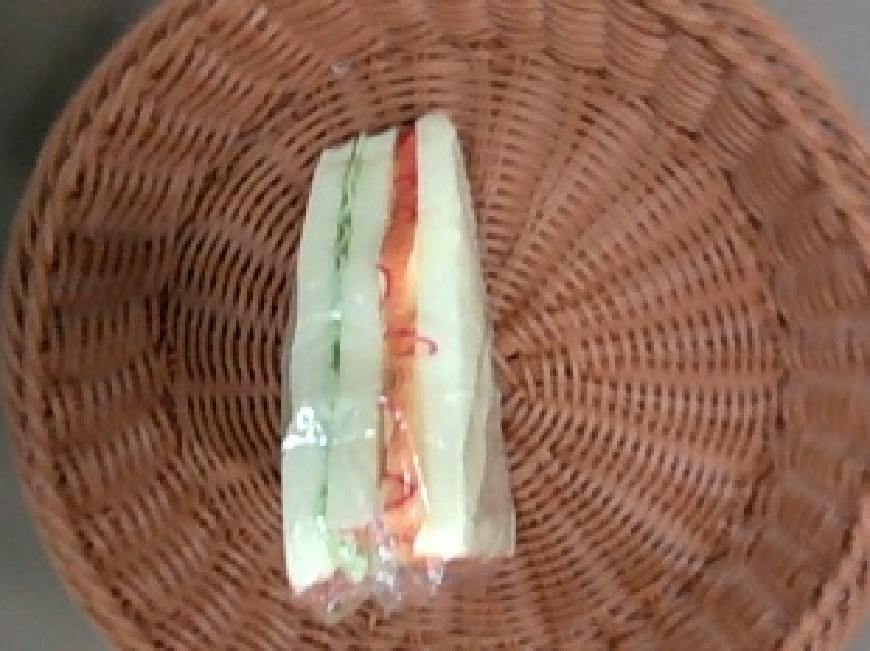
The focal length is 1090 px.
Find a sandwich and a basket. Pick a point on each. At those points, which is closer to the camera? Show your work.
Sandwich: pixel (391, 371), depth ≈ 29.8 cm
Basket: pixel (733, 371), depth ≈ 37.3 cm
Compare the depths: 29.8 < 37.3
Answer: sandwich
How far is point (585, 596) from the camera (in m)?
0.395
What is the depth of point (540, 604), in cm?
39.6
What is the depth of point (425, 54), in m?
0.359
